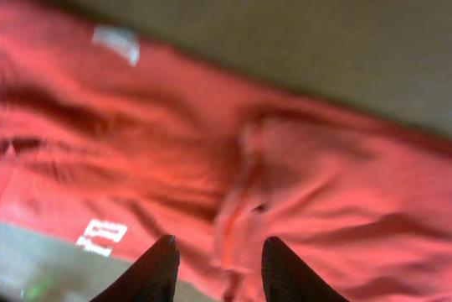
Along the approach direction, how far is the red fabric @ column 156, row 146 past the fingertips?
(A) 13 cm (B) 29 cm (C) 6 cm (D) 3 cm
A
Which way to the red fabric @ column 156, row 146 from the tool tip, left or right?
(A) right (B) left
B
